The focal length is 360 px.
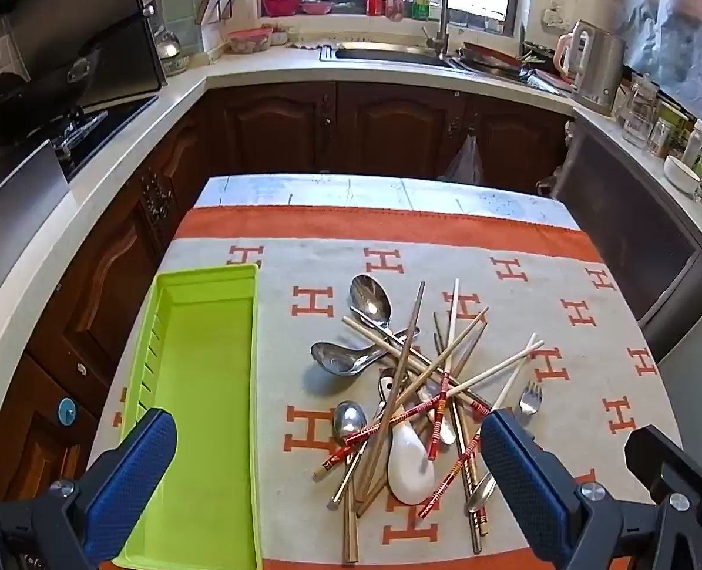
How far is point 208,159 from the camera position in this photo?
0.914 meters

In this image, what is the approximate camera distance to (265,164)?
1.013 metres

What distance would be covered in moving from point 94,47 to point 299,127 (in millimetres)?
605

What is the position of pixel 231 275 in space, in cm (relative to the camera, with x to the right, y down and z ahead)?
(-12.8, -1.2, 37.4)

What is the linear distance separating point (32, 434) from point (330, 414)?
0.356 meters

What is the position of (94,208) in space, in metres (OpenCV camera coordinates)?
(-0.346, -0.112, 0.396)

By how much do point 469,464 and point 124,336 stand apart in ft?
1.788

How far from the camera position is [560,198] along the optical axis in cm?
100.2

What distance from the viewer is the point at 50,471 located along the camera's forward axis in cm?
28.3

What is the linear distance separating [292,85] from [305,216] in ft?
1.823

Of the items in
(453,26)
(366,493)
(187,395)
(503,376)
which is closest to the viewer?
(366,493)

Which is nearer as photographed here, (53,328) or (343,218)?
(53,328)

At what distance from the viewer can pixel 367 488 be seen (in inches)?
10.08

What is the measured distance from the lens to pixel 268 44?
103.0 cm

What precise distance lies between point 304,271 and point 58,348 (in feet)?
1.106

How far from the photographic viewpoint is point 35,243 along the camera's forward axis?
31.6cm

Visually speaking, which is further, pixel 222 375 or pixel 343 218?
pixel 343 218

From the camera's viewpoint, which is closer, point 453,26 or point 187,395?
point 187,395

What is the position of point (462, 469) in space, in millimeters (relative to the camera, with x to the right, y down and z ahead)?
(101, 161, 278)

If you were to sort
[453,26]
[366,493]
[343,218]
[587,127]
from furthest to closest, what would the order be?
[453,26] > [587,127] > [343,218] > [366,493]

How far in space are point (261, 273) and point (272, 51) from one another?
3.286 ft

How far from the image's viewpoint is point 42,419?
0.289m

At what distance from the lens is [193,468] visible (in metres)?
0.261
